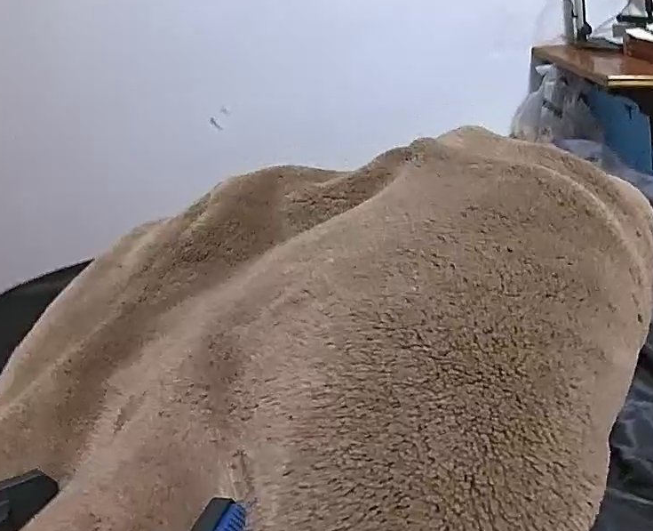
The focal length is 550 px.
Operator: How much more remote from the camera is the spot at pixel (423,91) than the spot at pixel (4,429)? Use a full sentence.
Robot: Compared with the spot at pixel (4,429), the spot at pixel (423,91) is farther from the lens by 1.50 metres.
Operator: what depth is the spot at pixel (404,124) at
Use a full sentence.
Robot: The z-distance from the camera to the spot at pixel (404,124) is 1.71 metres.
Operator: How do the spot at pixel (136,154) and the spot at pixel (640,523) compare, which is closer to the camera? Use a full sentence.
Robot: Of the spot at pixel (136,154) and the spot at pixel (640,523), the camera is closer to the spot at pixel (640,523).
Operator: For this image, determine the depth of the spot at pixel (523,69). Use a full sentence.
Robot: The camera is separated from the spot at pixel (523,69) by 1.65 metres.
Operator: Give me the range from the camera to the spot at pixel (62,164). Use a full sentence.
Robot: The spot at pixel (62,164) lies at roughly 1.62 metres from the camera.
Operator: I need the actual distance from the spot at pixel (423,91) to the spot at pixel (404,124), not the on-screen one. Use a full sentence.
Robot: The spot at pixel (423,91) and the spot at pixel (404,124) are 0.13 metres apart.
